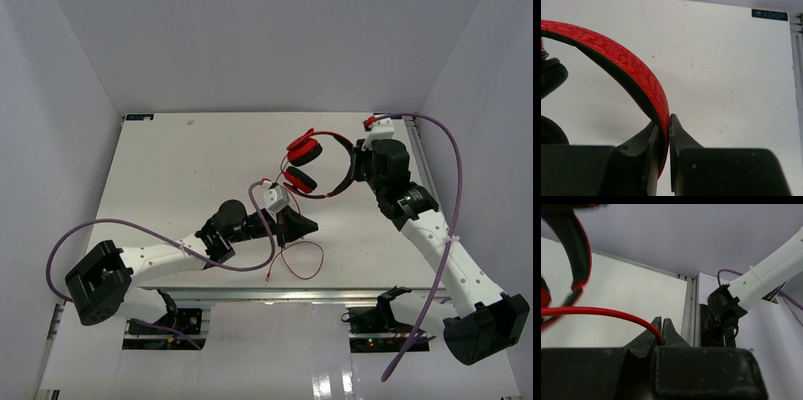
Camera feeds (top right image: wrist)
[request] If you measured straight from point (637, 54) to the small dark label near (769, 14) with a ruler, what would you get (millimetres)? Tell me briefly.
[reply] Approximately 422 mm.
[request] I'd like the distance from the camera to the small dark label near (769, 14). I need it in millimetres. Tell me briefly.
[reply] Maybe 503 mm.
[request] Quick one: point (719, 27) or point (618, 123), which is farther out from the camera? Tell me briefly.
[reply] point (719, 27)
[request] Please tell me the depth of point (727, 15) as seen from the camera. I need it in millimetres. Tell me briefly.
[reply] Estimated at 502 mm.
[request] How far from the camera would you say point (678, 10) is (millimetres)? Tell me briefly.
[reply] Roughly 508 mm from the viewpoint.
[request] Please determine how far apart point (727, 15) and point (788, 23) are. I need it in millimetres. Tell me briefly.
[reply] Estimated: 186 mm.
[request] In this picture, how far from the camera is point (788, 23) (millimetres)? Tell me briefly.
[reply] About 494 mm.
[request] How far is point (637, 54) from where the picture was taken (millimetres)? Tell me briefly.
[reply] 461 mm from the camera.
